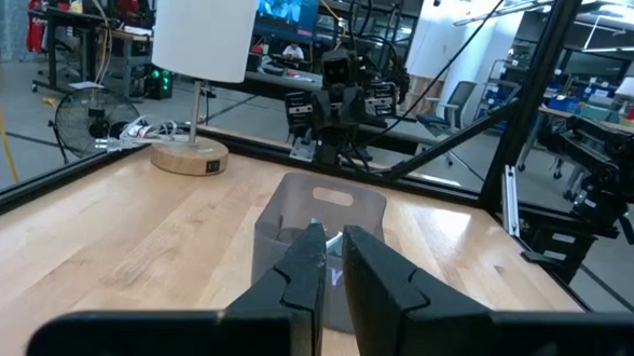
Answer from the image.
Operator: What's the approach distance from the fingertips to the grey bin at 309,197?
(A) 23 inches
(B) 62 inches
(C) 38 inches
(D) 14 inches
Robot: (D) 14 inches
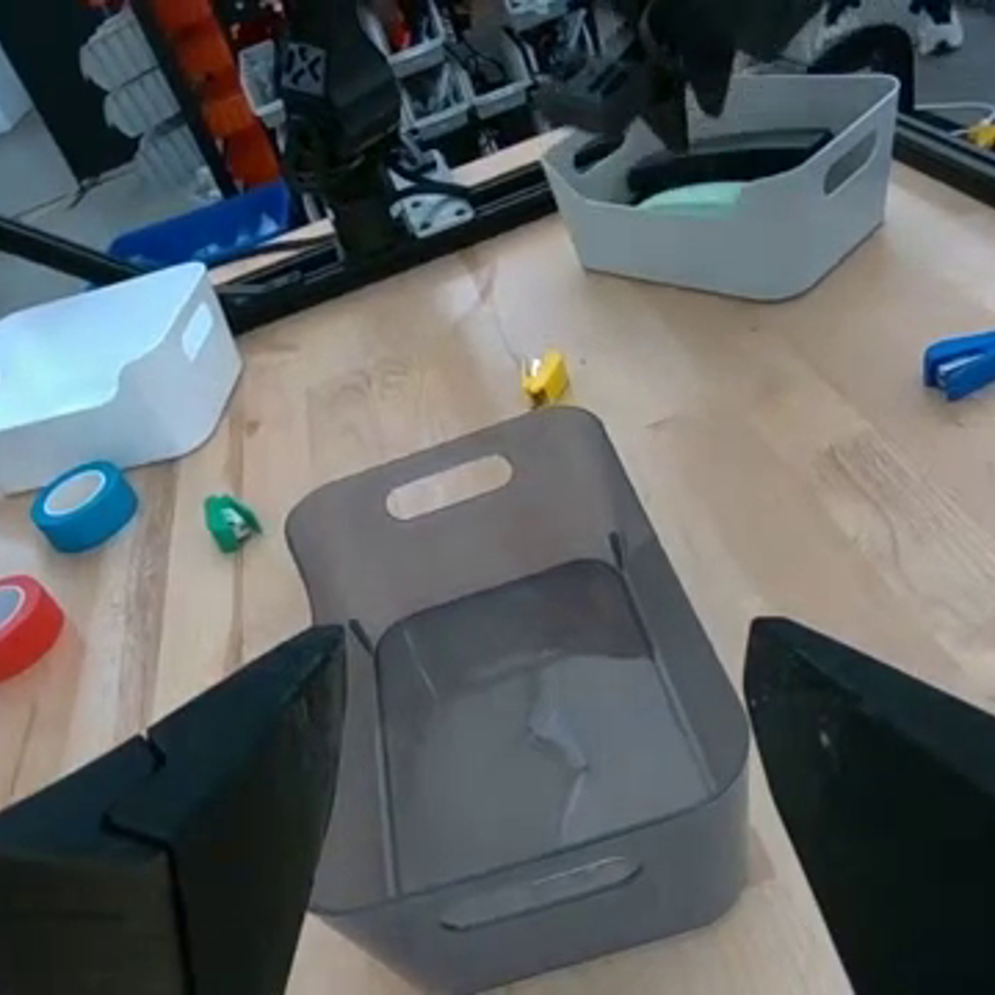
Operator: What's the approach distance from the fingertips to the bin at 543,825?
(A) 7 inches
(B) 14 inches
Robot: (A) 7 inches
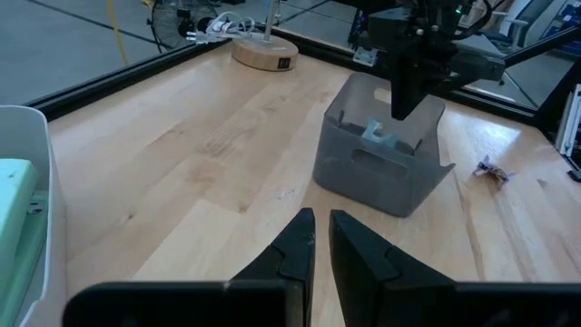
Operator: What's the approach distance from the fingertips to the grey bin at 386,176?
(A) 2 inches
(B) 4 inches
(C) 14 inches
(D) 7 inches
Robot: (D) 7 inches
